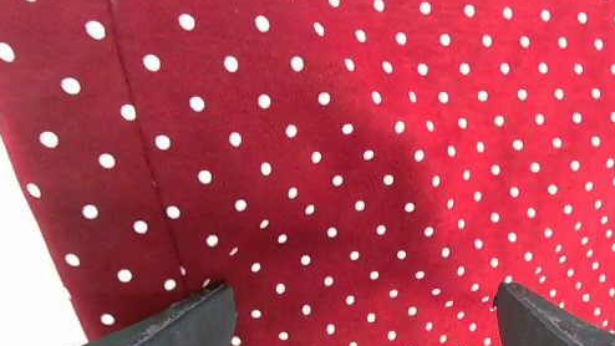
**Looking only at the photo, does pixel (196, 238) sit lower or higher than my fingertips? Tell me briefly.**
Pixel (196, 238) is higher in the photo.

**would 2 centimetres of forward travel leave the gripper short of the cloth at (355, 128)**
yes

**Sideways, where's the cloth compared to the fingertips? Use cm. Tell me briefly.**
It's 0.2 centimetres to the left.

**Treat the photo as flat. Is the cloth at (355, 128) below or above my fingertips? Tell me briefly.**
In the photo, the cloth at (355, 128) is above the fingertips.

